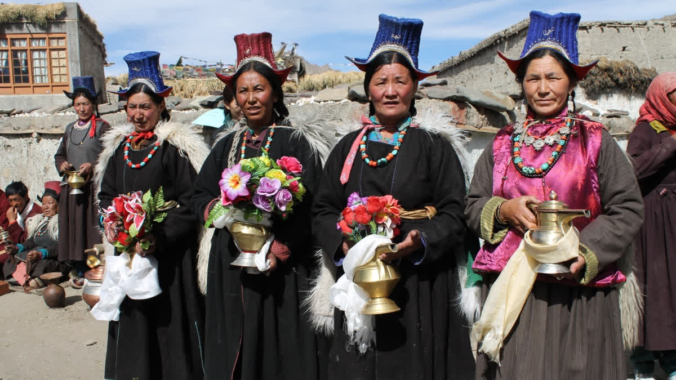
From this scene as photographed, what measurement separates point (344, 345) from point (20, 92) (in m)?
17.9

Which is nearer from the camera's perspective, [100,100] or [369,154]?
[369,154]

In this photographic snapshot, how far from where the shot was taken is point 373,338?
2584mm

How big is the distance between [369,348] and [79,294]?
5861 millimetres

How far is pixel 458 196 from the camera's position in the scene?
265 centimetres

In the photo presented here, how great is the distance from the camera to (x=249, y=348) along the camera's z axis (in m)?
2.94

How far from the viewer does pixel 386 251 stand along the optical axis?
7.75ft

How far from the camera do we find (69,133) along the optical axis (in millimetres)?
6832

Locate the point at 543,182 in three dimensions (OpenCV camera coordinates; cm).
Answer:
(94, -4, 236)

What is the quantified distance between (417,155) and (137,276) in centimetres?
195

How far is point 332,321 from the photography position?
9.59 feet

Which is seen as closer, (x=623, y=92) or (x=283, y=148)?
(x=283, y=148)

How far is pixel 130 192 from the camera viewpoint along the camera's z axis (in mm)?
3609

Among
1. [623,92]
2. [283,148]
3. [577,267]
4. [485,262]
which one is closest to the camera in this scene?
[577,267]

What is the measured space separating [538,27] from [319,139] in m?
1.39

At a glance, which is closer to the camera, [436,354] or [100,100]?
[436,354]

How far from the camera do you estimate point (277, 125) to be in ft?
10.8

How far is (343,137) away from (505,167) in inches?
36.9

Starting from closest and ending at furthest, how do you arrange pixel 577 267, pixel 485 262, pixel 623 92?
pixel 577 267 < pixel 485 262 < pixel 623 92

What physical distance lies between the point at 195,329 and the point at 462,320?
6.24ft

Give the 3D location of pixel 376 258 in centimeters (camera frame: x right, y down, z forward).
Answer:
(18, 32, 238)

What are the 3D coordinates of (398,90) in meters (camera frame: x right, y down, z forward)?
(0.32, -0.53, 2.75)

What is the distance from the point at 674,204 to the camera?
3.65 metres
